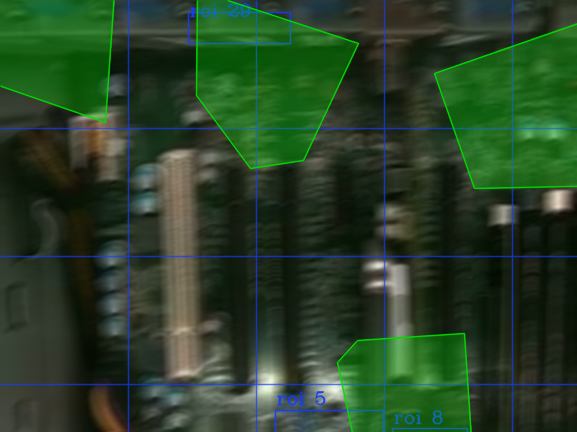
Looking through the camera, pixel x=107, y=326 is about 31.2 cm away.
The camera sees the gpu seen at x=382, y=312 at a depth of 24.6 cm.
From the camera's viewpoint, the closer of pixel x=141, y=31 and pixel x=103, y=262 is pixel x=141, y=31.
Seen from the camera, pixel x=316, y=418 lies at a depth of 32.0 cm.
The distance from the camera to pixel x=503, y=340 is 30.8 cm.
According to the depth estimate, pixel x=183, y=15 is 19.0 cm from the camera.
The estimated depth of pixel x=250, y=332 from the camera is 31.5 cm.
